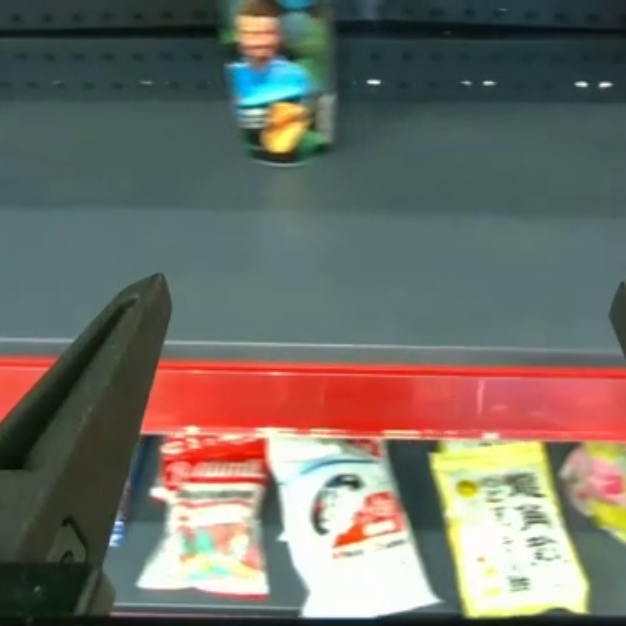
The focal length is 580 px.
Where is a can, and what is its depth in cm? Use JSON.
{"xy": [277, 32], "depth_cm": 34.6}
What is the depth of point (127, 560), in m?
0.591
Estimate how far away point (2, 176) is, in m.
0.402
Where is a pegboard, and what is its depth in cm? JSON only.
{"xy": [559, 68], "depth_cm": 46.6}
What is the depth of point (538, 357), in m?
0.277
